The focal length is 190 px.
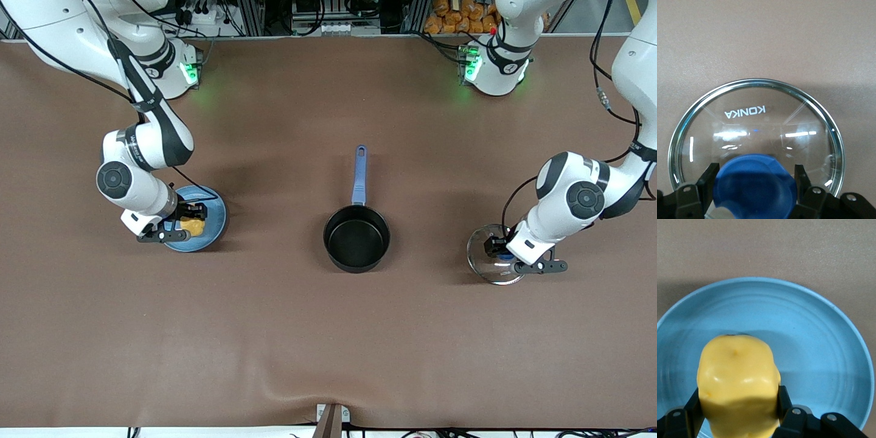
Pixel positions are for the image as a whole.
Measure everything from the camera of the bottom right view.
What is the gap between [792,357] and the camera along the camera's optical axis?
6.48 inches

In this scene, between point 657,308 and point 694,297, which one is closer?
point 694,297

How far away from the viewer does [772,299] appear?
14.7 cm

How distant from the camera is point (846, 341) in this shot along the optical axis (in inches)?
5.94

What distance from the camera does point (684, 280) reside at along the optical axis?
0.15 metres

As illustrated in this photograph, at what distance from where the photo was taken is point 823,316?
0.15 metres

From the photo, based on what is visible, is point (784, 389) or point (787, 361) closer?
point (784, 389)

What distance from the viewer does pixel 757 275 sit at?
0.15 metres

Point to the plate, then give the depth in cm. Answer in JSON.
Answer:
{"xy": [816, 339], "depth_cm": 15.7}

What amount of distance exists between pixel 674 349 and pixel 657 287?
0.06m

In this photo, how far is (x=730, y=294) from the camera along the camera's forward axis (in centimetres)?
14.6

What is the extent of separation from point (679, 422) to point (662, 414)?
8.5 cm

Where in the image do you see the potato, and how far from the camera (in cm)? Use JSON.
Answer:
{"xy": [737, 378], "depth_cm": 12.0}

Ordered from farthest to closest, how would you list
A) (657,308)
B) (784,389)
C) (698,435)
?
(698,435) → (657,308) → (784,389)

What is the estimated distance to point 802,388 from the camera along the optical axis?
0.17 meters

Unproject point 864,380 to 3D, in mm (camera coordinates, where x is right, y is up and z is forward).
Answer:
(78, -42, 154)

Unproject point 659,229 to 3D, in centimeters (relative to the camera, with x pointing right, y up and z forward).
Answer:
(-8.6, 8.0, 14.5)

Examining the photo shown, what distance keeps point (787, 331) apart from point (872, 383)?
0.08m

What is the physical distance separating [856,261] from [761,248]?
7.6 centimetres
